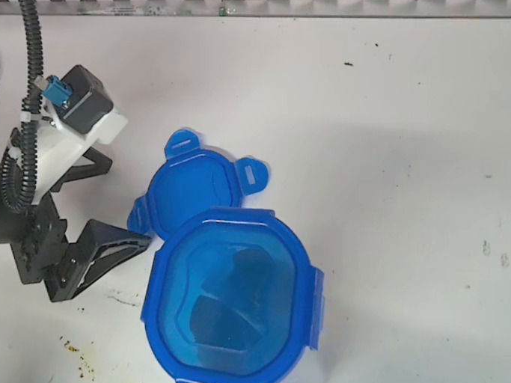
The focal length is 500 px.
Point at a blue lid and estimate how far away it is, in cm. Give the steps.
Location: (231, 312)
Endpoints: (161, 363), (299, 241)
Apparent span = sqrt((299 - 161)**2 + (363 - 241)**2) = 184 px
Actual span ~ 8.4 cm
Distance from the camera = focal length * actual span / apparent span = 500 * 8.4 / 184 = 22.8 cm
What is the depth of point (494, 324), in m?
0.322
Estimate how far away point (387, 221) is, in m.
0.375
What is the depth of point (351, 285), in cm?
36.1
